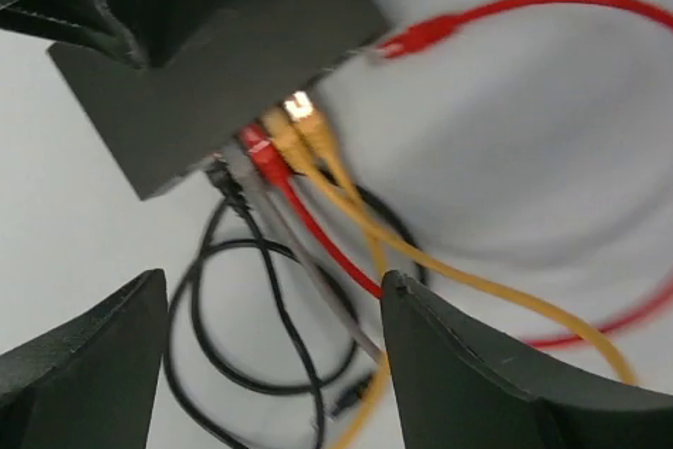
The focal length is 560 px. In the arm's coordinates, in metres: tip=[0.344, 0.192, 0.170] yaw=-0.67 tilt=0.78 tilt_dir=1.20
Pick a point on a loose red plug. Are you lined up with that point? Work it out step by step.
Loose red plug: at (399, 44)
Where the gripper would land if lowered straight down: (353, 213)
Offset right in the image ≈ 0.020 m
Offset up in the image ≈ 0.081 m
Image right, in the arm's axes = (cos(yaw), sin(yaw)) = (cos(-0.67), sin(-0.67)) = (0.784, -0.621)
Image up, in the arm's axes = (-sin(yaw), cos(yaw)) = (0.621, 0.784)
Move = offset right × image right + offset up × image up = 0.020 × (0.784, -0.621) + 0.081 × (0.621, 0.784) = (0.066, 0.051) m
Goal = tip + move = (0.344, 0.192) + (0.066, 0.051) = (0.410, 0.243) m
Distance to move = √(0.066² + 0.051²) = 0.083 m
Lined up (within 0.02 m)? 0.083 ≥ 0.02, so no
